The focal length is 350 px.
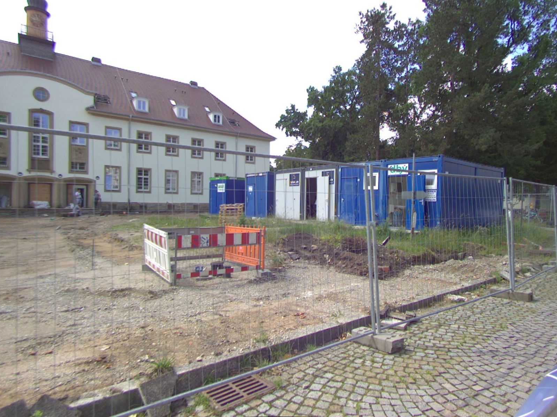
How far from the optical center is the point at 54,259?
416 inches

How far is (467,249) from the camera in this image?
426 inches

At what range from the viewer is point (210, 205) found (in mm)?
26517

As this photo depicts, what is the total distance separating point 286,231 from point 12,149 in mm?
29059

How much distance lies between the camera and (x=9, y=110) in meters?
29.3

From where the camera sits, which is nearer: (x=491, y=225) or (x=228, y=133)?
(x=491, y=225)

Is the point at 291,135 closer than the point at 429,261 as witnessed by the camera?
No

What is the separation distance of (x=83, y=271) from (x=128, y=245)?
16.9 ft

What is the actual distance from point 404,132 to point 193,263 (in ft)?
97.4

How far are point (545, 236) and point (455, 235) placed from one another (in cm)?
519

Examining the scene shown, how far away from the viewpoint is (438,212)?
12.3 m

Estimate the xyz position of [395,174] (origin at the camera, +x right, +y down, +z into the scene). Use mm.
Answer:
(4655, -1299, 13644)

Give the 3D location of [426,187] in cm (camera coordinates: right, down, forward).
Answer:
(541, -75, 1257)

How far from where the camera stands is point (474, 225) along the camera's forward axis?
13.1 metres

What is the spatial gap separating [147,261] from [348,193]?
9.67 m

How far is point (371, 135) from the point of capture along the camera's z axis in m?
38.3

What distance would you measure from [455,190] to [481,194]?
7.80ft

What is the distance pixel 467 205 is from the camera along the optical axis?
44.0 feet

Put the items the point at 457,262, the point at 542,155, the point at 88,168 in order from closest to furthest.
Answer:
the point at 457,262, the point at 88,168, the point at 542,155

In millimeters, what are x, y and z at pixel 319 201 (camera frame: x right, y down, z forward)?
(2031, -354, 16838)

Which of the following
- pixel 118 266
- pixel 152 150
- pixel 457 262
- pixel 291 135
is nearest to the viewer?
pixel 457 262

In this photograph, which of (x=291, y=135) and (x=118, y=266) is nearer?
(x=118, y=266)

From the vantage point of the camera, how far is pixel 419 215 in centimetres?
1275
